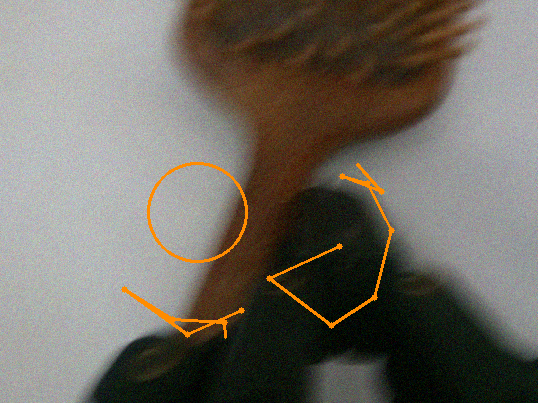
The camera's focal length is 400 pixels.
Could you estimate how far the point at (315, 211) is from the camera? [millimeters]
About 83 millimetres

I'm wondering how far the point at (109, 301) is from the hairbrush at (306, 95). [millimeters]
About 74 millimetres

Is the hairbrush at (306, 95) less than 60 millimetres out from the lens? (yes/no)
No

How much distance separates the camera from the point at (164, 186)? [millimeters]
About 117 millimetres

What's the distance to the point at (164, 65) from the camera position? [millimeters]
About 129 millimetres

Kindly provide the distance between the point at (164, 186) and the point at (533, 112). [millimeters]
About 117 millimetres

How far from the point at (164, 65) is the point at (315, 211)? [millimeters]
About 78 millimetres

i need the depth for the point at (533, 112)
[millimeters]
About 123 millimetres

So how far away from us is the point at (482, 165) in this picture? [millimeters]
About 118 millimetres

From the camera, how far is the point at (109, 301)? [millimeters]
About 108 millimetres

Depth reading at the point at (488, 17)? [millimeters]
About 134 millimetres

